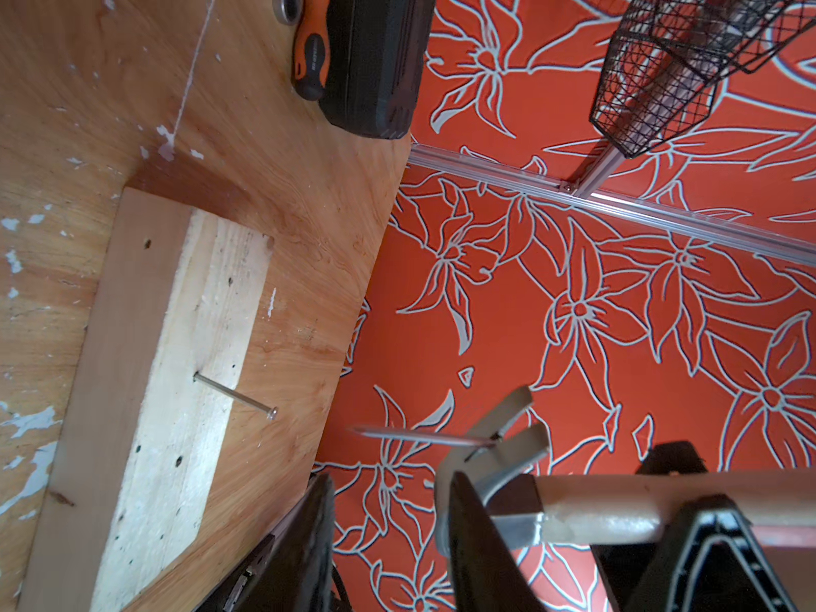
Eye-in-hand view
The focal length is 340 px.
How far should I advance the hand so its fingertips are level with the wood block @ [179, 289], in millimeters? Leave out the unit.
81

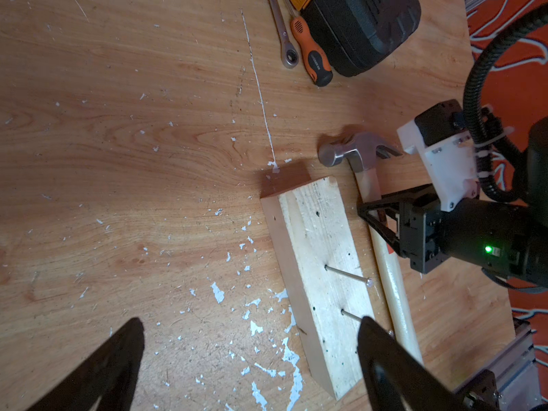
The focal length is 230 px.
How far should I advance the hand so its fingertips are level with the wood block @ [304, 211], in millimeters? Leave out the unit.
139

